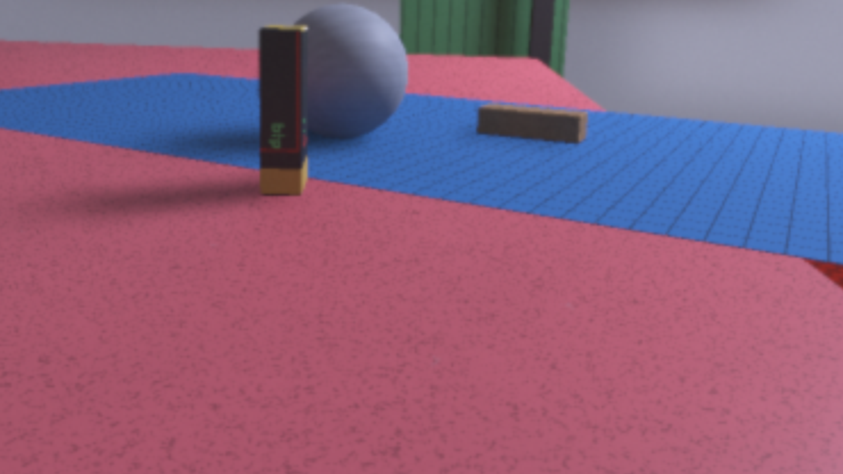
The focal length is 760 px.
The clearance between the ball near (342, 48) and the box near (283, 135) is 6.0 centimeters.
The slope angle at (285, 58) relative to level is 90°.
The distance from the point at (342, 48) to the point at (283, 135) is 9.5 centimeters.
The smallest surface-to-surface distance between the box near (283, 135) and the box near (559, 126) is 14.1 centimeters.
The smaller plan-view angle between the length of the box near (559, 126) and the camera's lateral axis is 24°.
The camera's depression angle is 17°.
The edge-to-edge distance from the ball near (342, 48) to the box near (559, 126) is 4.5 centimeters.
